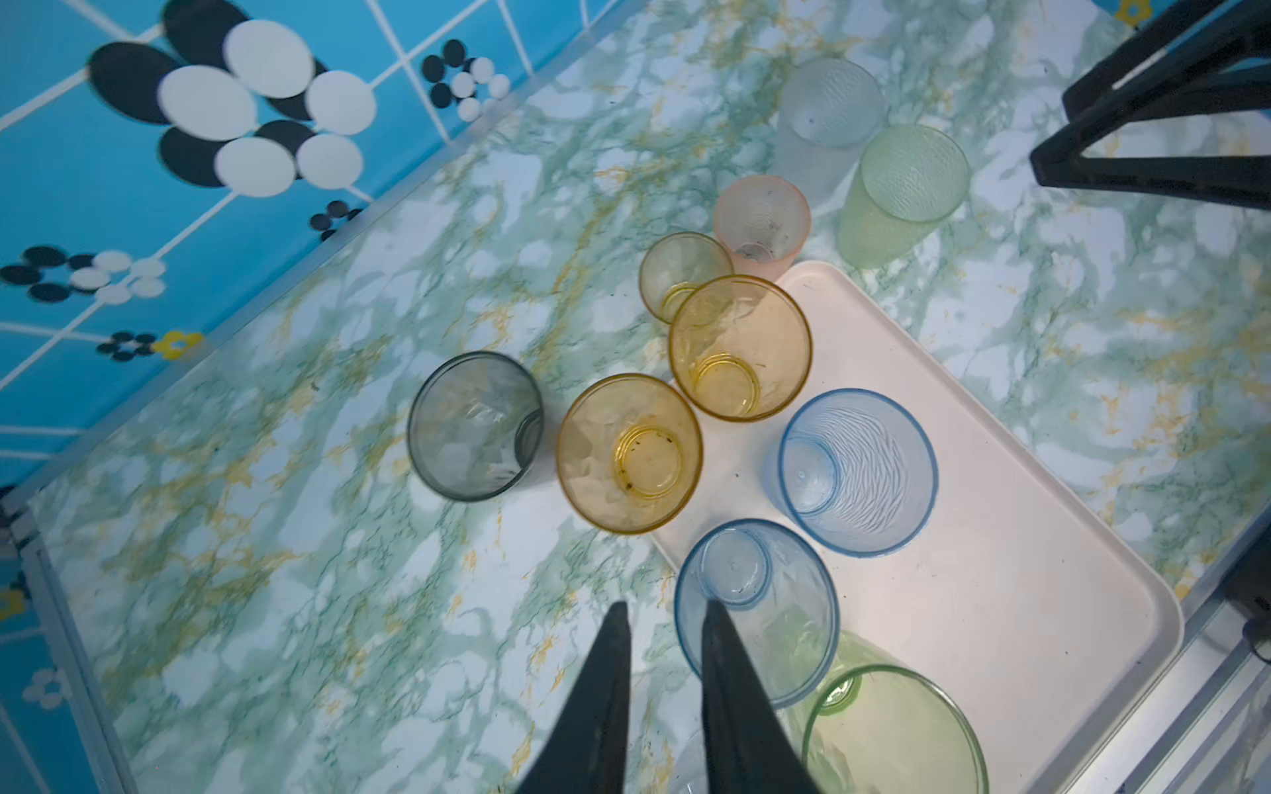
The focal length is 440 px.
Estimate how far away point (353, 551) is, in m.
0.390
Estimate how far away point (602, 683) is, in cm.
7.0
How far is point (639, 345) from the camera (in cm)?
41.4
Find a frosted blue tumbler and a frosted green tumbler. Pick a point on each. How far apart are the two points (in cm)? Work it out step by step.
Frosted blue tumbler: at (752, 566), depth ≈ 24.5 cm
Frosted green tumbler: at (911, 180), depth ≈ 32.4 cm
Gap in the image plane ≈ 26.4 cm
Depth gap = 32.4 - 24.5 = 7.9 cm
Distance = √(gap in the image plane² + depth gap²) = √(26.4² + 7.9²) = 27.6 cm
